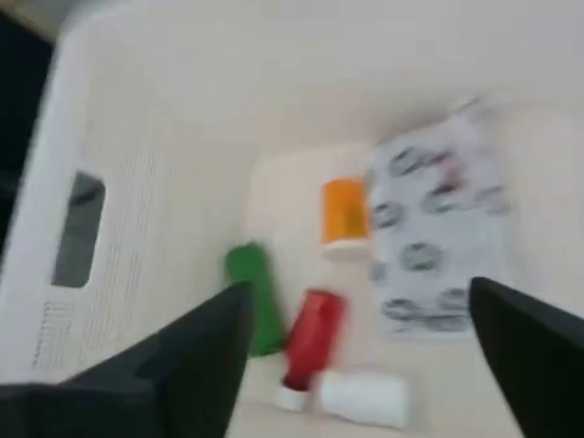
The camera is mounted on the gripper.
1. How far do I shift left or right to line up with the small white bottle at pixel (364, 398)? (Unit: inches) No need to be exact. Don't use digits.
right: one inch
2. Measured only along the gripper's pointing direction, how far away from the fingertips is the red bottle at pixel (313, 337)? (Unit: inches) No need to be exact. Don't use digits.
seven inches
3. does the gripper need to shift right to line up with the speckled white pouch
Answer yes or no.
yes
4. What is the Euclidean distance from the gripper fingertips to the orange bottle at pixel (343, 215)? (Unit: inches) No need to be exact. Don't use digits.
nine inches
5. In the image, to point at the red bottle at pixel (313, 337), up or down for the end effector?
down
